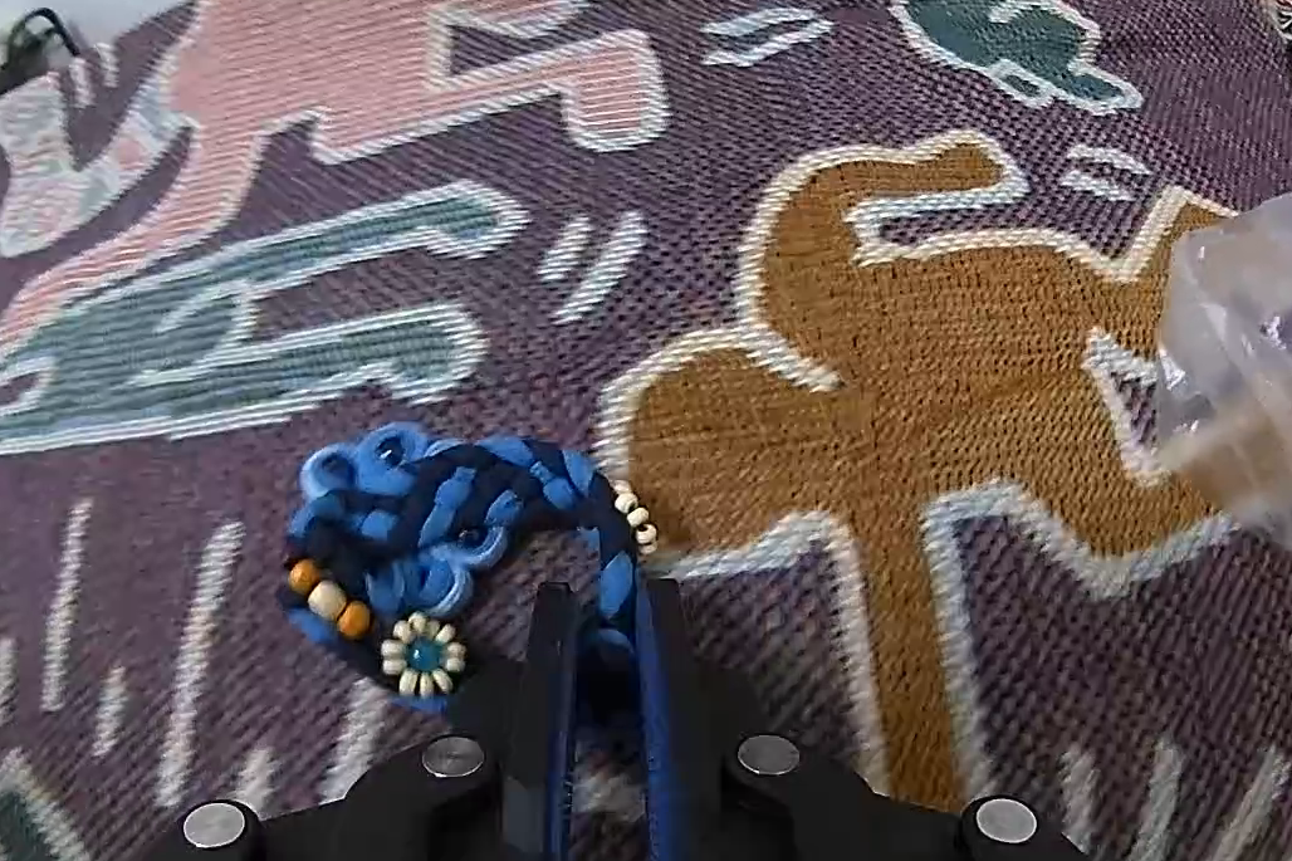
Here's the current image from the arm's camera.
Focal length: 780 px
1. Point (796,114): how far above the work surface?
0 mm
